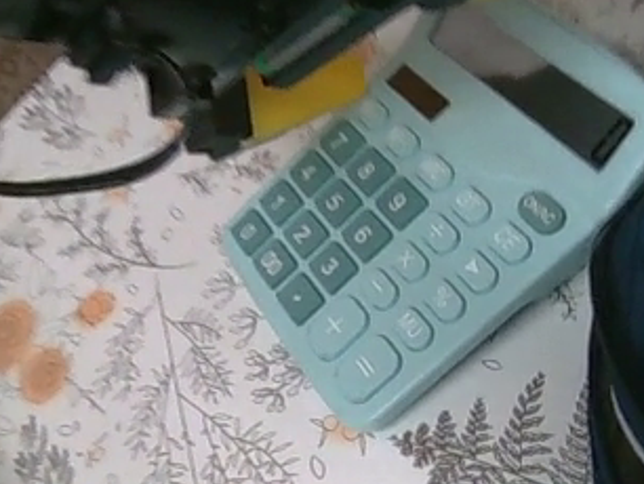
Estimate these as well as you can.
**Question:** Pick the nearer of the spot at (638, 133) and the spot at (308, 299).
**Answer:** spot at (638, 133)

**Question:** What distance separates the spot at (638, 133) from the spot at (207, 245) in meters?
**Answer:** 0.183

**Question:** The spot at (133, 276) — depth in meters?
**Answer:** 0.375

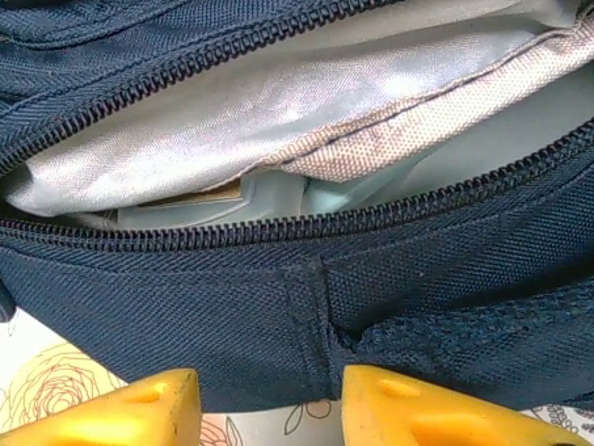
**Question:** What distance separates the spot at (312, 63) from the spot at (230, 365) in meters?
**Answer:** 0.065

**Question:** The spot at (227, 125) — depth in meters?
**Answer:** 0.100

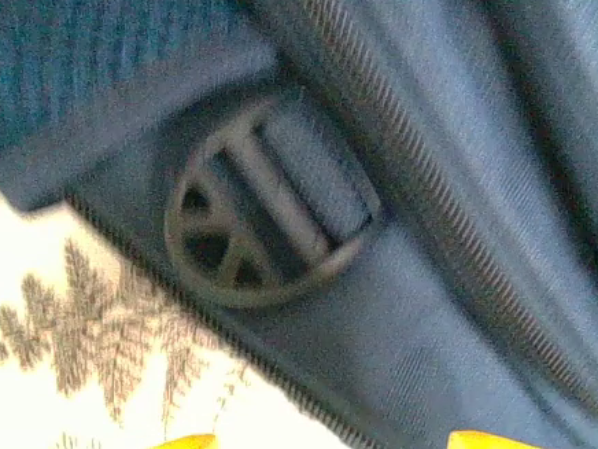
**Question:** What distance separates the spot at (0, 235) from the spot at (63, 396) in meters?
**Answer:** 0.040

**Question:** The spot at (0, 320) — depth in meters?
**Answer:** 0.122

